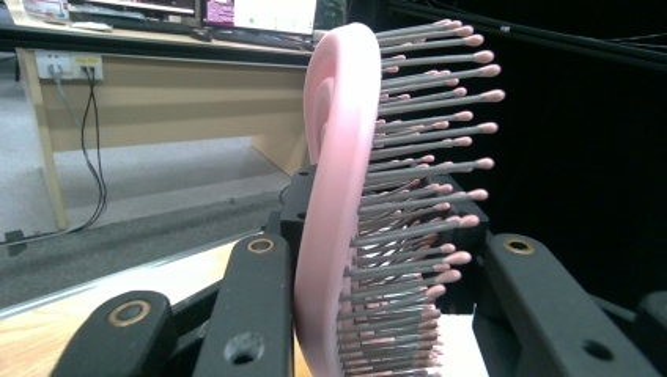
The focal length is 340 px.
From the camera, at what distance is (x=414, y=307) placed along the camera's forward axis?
84mm

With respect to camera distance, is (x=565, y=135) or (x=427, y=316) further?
(x=565, y=135)

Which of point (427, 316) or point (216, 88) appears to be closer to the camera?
point (427, 316)

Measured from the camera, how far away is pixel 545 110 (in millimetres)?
1009

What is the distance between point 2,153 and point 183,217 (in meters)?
1.051

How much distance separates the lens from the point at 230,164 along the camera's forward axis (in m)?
2.079

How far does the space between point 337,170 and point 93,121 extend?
1.479 m

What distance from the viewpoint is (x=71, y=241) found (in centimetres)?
131.5

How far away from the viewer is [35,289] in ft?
3.658

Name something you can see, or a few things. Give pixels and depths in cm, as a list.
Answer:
- hairbrush [339, 195]: 6.6 cm

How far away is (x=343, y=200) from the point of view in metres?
0.066

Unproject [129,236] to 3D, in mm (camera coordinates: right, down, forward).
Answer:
(-840, 198, 1399)

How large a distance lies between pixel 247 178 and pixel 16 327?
1.669 metres

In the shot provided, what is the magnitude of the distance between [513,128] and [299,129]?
3.668ft

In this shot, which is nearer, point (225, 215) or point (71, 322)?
point (71, 322)

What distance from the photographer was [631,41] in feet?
2.853

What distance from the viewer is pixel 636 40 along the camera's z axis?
2.841ft

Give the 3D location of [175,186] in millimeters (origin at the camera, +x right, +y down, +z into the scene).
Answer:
(-823, -12, 1772)
